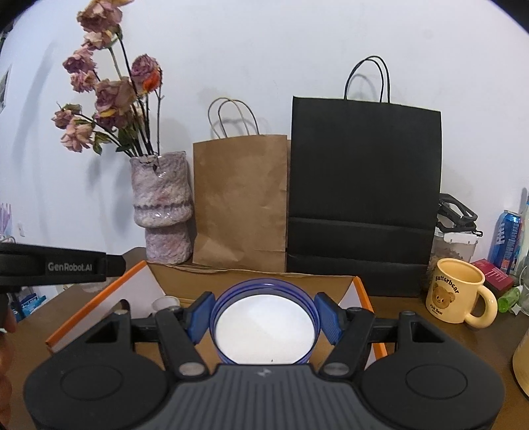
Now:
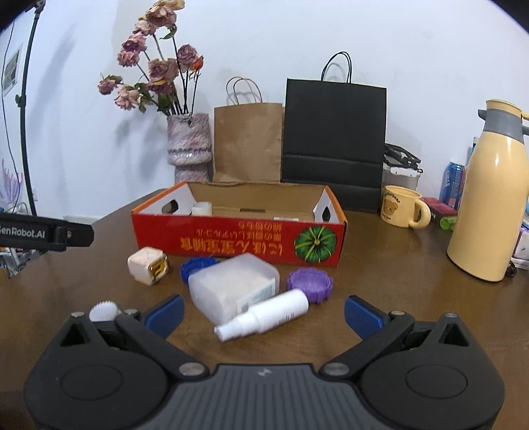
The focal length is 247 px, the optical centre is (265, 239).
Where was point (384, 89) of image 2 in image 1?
[438, 114]
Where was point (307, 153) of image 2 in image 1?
[325, 215]
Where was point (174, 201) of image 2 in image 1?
[124, 300]
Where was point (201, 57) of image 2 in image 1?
[158, 70]
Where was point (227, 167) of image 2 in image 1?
[212, 229]
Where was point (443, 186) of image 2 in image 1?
[494, 242]
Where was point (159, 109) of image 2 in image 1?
[118, 149]
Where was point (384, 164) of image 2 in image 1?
[436, 229]
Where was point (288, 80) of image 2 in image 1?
[295, 99]
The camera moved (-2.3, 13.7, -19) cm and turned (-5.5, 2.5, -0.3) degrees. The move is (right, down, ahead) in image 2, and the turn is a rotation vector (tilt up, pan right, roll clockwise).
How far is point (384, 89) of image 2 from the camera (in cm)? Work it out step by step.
Match in image 1: (438, 114)
Lens distortion: too large to triangulate
Depth by eye: about 46.7 cm
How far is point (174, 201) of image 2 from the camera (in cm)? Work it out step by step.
Match in image 1: (124, 300)
Lens distortion: too large to triangulate
Depth by eye: about 48.4 cm
